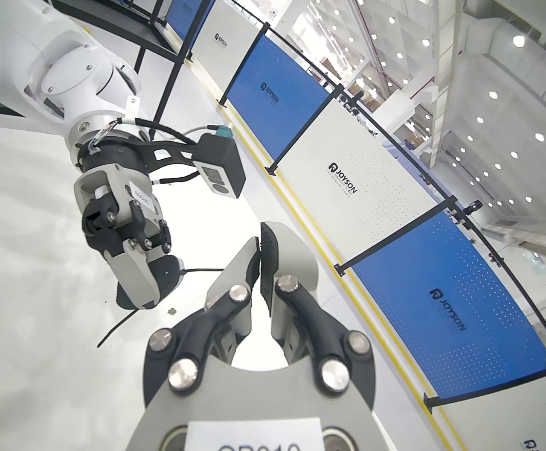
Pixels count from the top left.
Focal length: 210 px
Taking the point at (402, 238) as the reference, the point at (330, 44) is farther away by 2.8 m.
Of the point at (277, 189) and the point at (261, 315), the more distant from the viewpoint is the point at (277, 189).
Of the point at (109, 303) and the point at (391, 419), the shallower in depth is the point at (109, 303).
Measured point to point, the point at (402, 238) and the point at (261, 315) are 1.4 m apart.
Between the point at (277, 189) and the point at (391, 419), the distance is 1.9 m.
